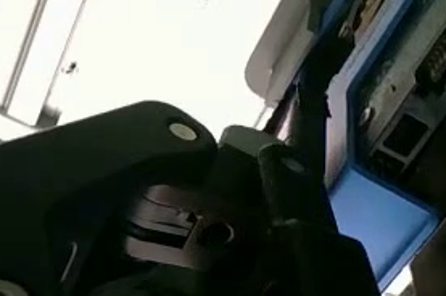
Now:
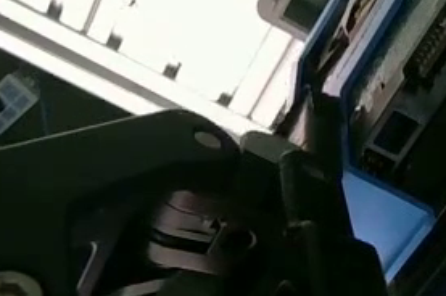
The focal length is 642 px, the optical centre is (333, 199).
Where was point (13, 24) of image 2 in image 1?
out of view
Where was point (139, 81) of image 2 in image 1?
hidden
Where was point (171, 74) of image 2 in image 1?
hidden
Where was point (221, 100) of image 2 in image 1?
hidden
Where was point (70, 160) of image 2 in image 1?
on the gripper
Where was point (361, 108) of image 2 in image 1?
moved
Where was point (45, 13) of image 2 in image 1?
out of view
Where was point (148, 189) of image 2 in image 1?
on the gripper
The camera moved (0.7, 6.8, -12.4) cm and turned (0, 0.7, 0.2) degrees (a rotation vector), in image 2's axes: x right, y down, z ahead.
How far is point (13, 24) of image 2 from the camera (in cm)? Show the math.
In image 1: out of view, so can't triangulate
Depth: about 41.0 cm
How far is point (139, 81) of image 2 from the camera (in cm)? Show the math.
In image 1: hidden, so can't triangulate
Depth: about 42.7 cm
